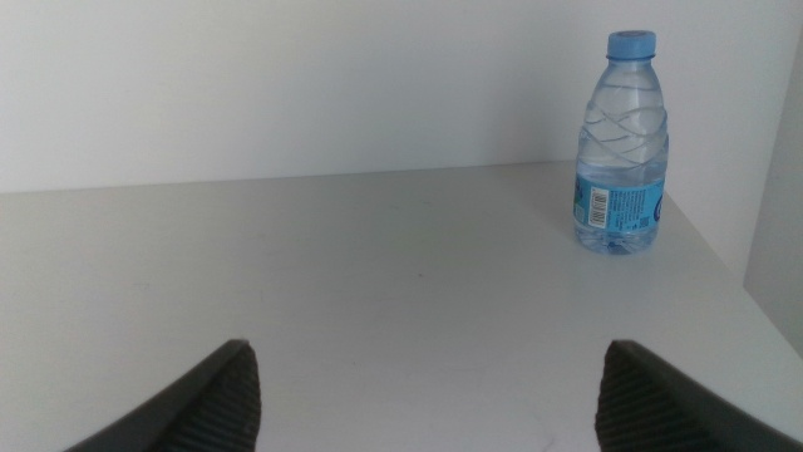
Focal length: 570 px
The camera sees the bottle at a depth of 405 mm.
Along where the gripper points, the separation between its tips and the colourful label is 300 mm.
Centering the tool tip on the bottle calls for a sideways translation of 151 mm right.
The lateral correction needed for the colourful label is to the right.
